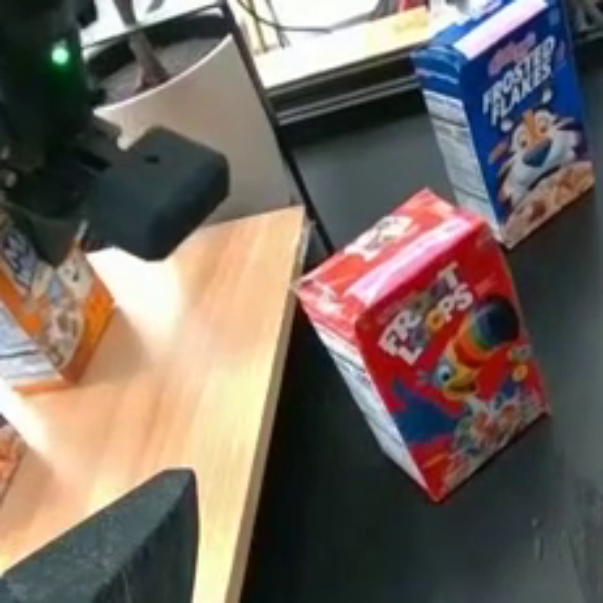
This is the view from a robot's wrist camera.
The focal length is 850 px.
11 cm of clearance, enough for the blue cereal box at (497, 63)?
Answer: yes
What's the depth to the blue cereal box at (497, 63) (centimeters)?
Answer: Estimated at 42.7 cm.
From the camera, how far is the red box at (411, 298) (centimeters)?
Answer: Depth: 32.8 cm.
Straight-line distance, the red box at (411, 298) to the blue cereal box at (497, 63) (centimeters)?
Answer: They're about 17.0 cm apart.
